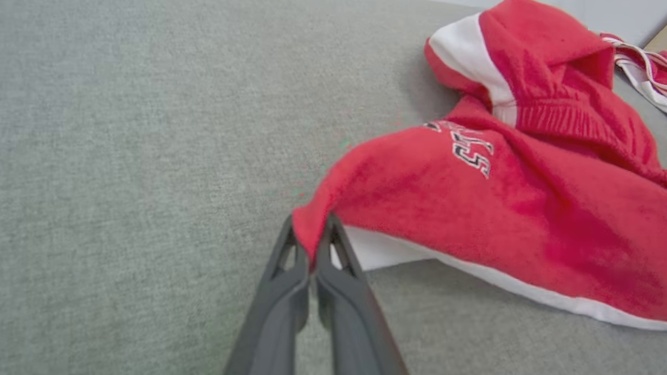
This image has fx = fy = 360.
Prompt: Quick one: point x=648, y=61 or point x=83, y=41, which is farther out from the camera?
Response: Point x=648, y=61

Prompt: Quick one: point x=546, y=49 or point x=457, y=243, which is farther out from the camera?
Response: Point x=546, y=49

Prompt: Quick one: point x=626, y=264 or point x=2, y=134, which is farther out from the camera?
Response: Point x=626, y=264

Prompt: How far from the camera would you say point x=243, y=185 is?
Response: 14 centimetres

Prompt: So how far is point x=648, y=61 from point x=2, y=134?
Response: 52 centimetres

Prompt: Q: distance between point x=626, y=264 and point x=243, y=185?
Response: 16 centimetres

